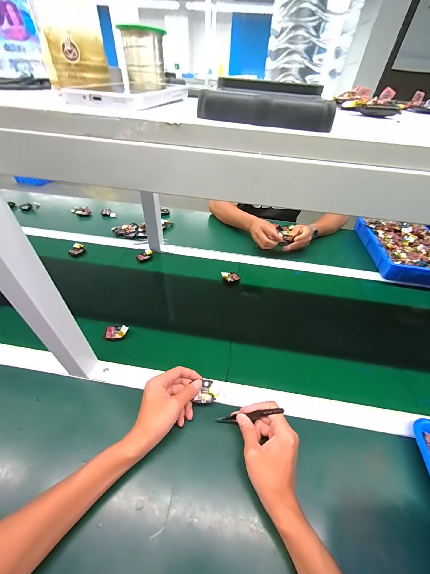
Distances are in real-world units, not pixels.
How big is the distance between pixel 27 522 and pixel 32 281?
279 mm

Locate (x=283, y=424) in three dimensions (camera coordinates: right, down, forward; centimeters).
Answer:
(9.8, 19.9, 32.8)

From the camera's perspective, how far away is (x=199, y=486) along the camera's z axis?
33.8cm

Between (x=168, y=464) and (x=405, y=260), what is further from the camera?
(x=405, y=260)

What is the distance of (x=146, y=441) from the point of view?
1.076 ft

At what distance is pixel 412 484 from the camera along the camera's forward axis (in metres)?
0.343

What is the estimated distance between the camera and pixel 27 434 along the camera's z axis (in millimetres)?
387

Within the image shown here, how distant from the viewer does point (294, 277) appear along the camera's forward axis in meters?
0.724

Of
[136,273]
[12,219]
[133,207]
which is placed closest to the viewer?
[12,219]

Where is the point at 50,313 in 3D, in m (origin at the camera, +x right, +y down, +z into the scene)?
(-0.240, 0.039, 0.332)

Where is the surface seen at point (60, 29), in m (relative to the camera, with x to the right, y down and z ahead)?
(-0.152, -0.254, 0.224)

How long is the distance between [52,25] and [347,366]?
67.2 cm

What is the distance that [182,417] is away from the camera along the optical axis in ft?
1.256

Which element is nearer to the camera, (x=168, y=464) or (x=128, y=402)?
(x=168, y=464)

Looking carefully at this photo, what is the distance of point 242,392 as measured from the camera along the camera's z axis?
1.456 ft

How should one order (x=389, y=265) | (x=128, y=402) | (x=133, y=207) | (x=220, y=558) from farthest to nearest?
(x=133, y=207), (x=389, y=265), (x=128, y=402), (x=220, y=558)

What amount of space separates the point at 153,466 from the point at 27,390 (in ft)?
0.874

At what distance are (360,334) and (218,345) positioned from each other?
86.3 cm

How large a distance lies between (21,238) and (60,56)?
0.638ft

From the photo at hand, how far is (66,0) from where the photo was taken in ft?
0.700

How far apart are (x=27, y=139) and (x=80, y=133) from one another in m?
0.069

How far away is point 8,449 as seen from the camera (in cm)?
37.8
